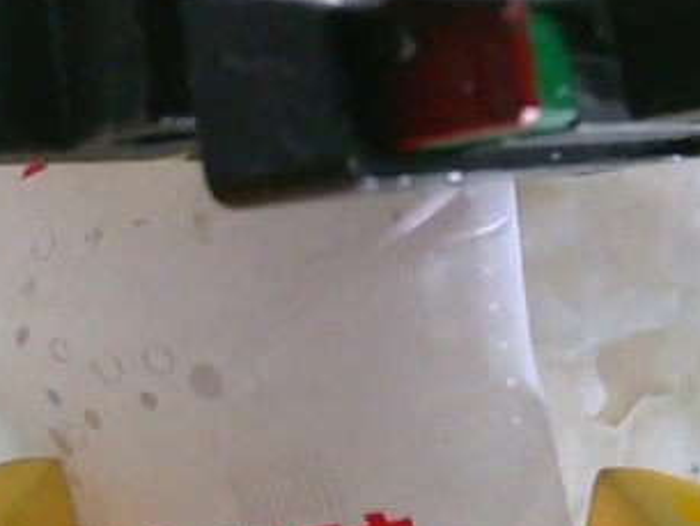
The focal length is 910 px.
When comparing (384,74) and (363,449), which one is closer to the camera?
(384,74)

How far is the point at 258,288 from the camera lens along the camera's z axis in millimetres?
81

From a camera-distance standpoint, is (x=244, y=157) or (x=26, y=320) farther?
(x=26, y=320)

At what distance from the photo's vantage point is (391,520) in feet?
0.276

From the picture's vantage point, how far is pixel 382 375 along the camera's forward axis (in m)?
0.083

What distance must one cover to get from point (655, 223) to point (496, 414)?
291 millimetres

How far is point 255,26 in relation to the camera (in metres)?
0.042

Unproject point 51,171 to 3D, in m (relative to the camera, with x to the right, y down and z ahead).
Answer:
(-0.028, -0.009, 0.083)

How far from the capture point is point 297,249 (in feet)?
0.264

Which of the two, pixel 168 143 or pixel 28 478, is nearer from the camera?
pixel 168 143

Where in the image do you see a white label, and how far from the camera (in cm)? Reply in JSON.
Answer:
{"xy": [297, 449], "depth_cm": 8.3}

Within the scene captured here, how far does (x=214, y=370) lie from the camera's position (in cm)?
8.3

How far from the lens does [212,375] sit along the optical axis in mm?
83

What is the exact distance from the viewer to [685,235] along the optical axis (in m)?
0.360

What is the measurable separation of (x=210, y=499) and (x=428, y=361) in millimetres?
24

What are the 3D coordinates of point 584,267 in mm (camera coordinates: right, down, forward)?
(88, 1, 342)
